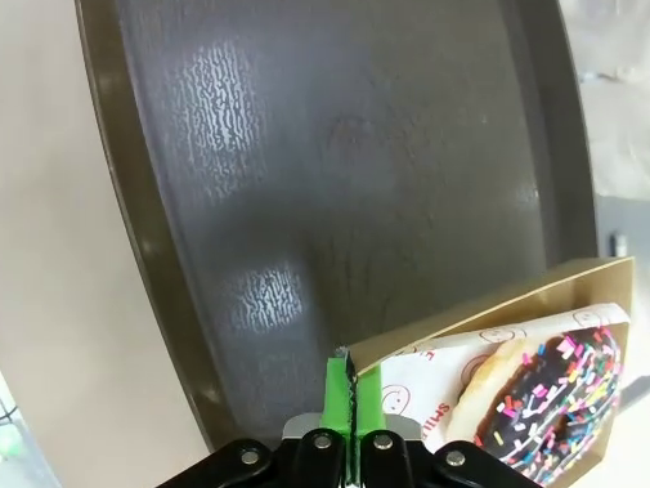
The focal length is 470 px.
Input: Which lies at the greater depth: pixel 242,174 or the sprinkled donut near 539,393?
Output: pixel 242,174
